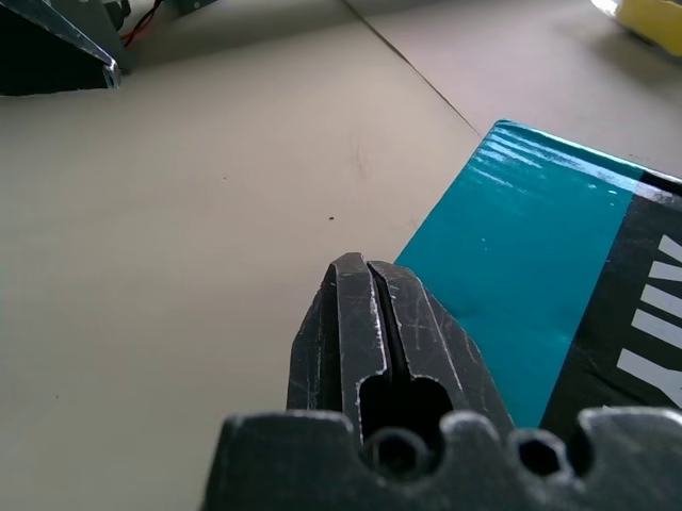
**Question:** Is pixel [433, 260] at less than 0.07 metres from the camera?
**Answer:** no

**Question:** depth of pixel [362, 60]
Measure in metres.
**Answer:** I'd estimate 0.296 metres.

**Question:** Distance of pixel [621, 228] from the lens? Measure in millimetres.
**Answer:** 126 millimetres or so.

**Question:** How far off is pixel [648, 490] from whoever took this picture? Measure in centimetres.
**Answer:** 4.5 centimetres, roughly.

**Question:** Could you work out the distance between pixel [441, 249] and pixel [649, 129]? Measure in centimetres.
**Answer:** Just about 21.1 centimetres.

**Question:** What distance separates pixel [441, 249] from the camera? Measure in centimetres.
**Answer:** 12.6 centimetres, roughly.

